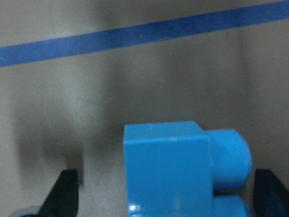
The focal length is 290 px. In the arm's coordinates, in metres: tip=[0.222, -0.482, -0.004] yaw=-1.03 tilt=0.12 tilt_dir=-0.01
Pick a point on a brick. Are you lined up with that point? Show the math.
Brick: at (164, 164)
Going straight down, the gripper lands at: (168, 174)
Error right in the picture ≈ -0.006 m
Error up in the picture ≈ 0.017 m
Picture right, in the arm's axes = (cos(yaw), sin(yaw)) = (cos(-1.03), sin(-1.03)) = (0.515, -0.857)
Picture up, in the arm's axes = (-sin(yaw), cos(yaw)) = (0.857, 0.515)
Move = error right · picture right + error up · picture up = -0.006 · (0.515, -0.857) + 0.017 · (0.857, 0.515) = (0.011, 0.014) m
Target = tip + move = (0.222, -0.482) + (0.011, 0.014) = (0.233, -0.468) m
Length of the move = √(0.011² + 0.014²) = 0.018 m
Lined up (within 0.02 m)? 0.018 < 0.02, so yes
